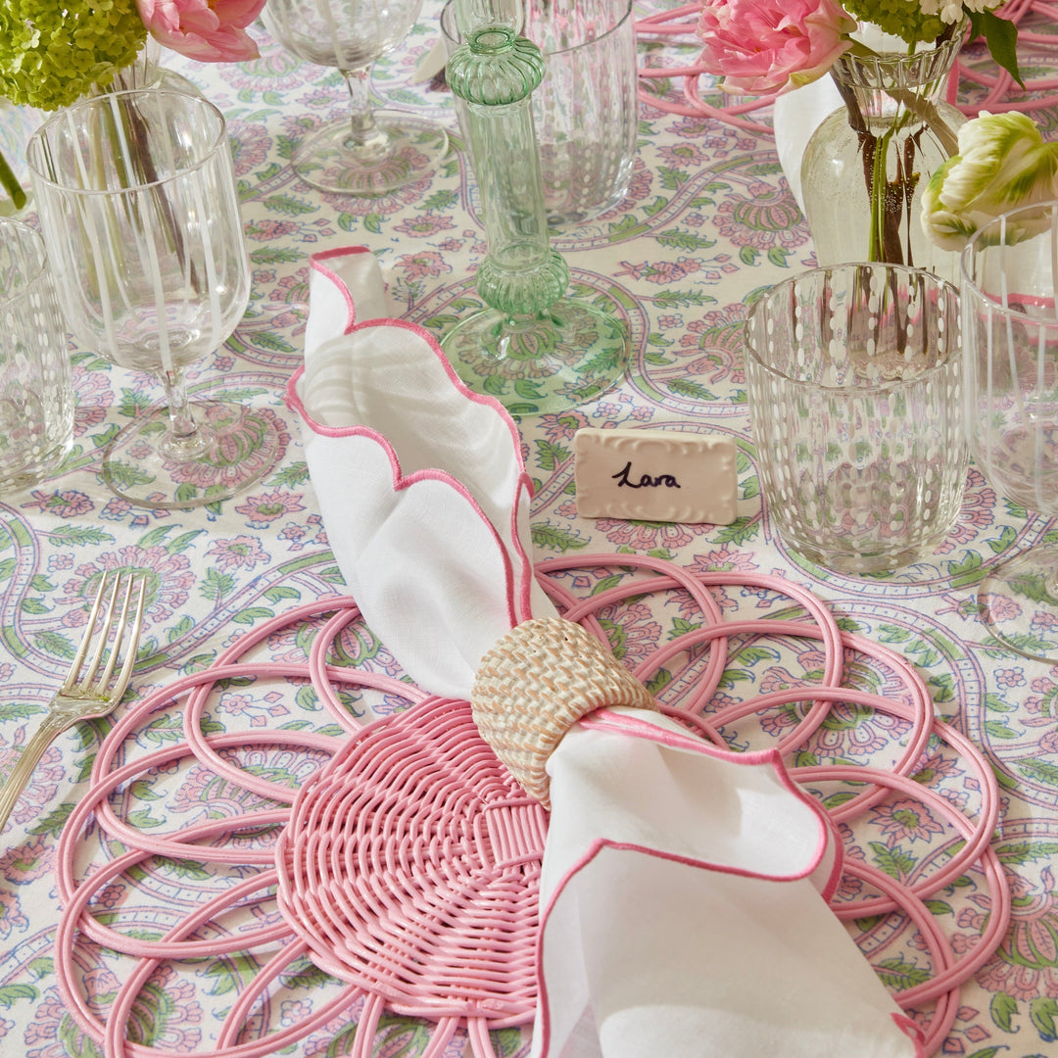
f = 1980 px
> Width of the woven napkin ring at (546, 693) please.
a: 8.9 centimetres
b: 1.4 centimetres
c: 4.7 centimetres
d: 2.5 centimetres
c
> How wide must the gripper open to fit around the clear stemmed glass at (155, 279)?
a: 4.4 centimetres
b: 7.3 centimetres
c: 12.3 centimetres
b
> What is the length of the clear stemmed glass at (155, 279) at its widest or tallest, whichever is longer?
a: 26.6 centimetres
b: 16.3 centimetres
b
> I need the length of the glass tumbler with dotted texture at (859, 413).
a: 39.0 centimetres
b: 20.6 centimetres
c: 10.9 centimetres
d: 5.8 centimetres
c
